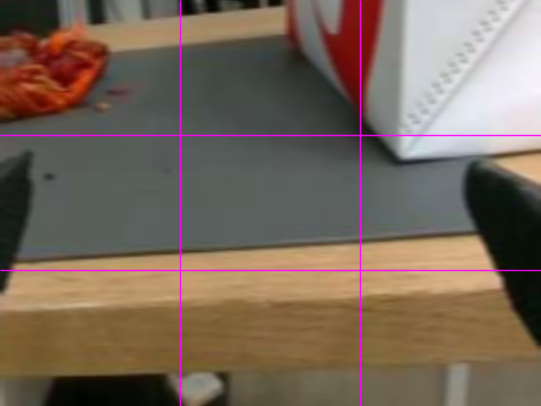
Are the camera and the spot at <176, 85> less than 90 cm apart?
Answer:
Yes
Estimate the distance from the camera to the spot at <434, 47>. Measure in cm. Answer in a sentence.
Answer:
Along the camera's viewing axis, the spot at <434, 47> is 24.6 cm out.
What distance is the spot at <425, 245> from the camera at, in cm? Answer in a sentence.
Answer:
The range from the camera to the spot at <425, 245> is 19.8 cm.
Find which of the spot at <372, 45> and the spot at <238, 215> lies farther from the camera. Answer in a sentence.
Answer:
Depth comparison of the spot at <372, 45> and the spot at <238, 215>: the farther is the spot at <372, 45>.
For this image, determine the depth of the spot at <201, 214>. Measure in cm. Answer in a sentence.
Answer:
The spot at <201, 214> lies at roughly 22.6 cm from the camera.
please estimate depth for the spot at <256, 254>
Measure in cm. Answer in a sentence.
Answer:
The spot at <256, 254> appears at a camera distance of 19.9 cm.
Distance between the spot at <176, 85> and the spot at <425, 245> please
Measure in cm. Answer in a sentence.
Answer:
The Euclidean distance from the spot at <176, 85> to the spot at <425, 245> measures 27.6 cm.
